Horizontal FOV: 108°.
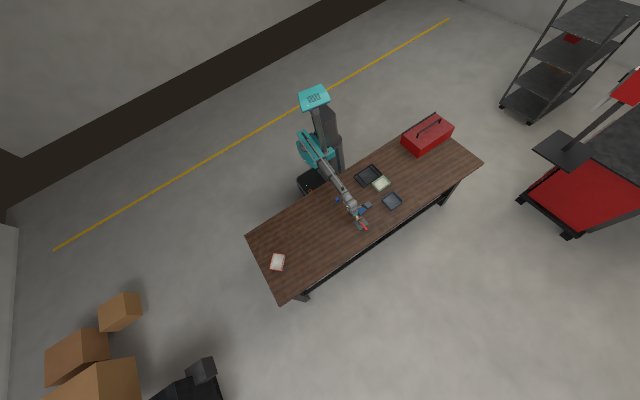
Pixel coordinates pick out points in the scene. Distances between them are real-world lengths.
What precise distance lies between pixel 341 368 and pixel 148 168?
13.331 feet

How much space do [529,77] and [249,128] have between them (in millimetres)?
3897

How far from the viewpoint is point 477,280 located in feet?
7.835

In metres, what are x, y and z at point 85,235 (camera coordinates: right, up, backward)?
(-3.469, -0.525, -3.461)

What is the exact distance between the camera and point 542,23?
3.718 metres

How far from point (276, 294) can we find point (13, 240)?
4.677m

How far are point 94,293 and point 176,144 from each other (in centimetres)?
242.4

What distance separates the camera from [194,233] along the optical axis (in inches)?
125.02

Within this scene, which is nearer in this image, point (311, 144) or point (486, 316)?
point (311, 144)

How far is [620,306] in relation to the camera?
2.115 meters

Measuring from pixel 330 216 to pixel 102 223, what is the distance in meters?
3.669

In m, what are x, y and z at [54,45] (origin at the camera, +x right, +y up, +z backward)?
(-4.272, 2.486, -3.764)

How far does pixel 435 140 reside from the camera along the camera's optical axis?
2069 mm

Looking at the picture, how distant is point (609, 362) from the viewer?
196.5 cm

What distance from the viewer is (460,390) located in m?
2.036

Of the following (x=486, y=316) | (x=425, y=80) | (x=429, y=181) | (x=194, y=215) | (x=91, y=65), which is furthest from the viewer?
(x=91, y=65)

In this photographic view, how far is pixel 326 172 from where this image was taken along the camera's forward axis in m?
1.952

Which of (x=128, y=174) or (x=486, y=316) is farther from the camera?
(x=128, y=174)

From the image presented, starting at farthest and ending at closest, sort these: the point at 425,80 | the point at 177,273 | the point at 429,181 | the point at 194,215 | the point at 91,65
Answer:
1. the point at 91,65
2. the point at 425,80
3. the point at 194,215
4. the point at 177,273
5. the point at 429,181

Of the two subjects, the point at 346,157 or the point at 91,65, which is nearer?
the point at 346,157

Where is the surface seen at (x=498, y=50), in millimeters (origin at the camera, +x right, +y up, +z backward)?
(2892, 2422, -3790)

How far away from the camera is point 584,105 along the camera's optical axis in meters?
3.089

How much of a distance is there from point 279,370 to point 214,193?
2390 millimetres
